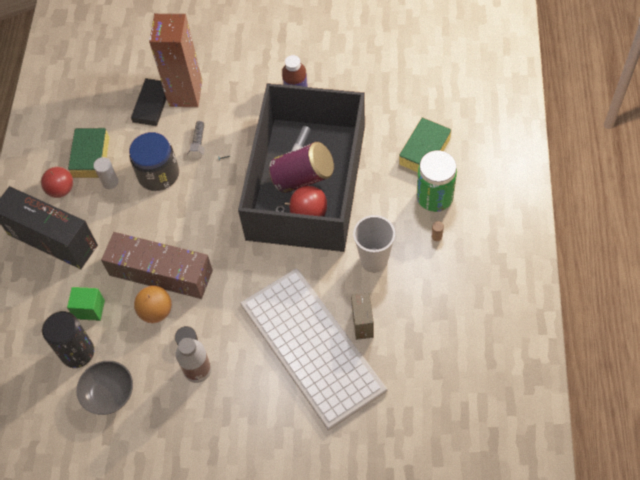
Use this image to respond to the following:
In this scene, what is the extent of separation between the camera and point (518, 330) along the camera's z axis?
181.1 centimetres

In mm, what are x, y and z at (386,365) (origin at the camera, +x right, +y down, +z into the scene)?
(122, 231, 1792)

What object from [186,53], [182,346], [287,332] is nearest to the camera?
[182,346]

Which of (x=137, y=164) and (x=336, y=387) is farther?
(x=137, y=164)

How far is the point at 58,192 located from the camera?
1.96 metres

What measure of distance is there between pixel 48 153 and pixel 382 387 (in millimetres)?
872

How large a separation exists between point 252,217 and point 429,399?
1.546 feet

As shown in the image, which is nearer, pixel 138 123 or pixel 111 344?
pixel 111 344

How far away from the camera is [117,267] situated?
6.091ft

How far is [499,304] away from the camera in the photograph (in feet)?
6.03

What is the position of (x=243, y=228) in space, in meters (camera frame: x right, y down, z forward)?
(-0.148, -0.022, 1.886)

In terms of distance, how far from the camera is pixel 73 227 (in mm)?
1847

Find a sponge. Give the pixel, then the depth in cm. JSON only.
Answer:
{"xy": [424, 142], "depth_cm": 197.7}

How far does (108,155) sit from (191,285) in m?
0.40

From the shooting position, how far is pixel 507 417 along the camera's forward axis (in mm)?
1733

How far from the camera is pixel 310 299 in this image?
1.84m

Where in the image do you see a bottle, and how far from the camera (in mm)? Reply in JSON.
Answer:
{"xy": [193, 360], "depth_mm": 1717}

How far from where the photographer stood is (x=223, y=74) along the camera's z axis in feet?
7.00

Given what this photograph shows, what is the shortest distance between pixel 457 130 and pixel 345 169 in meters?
0.25
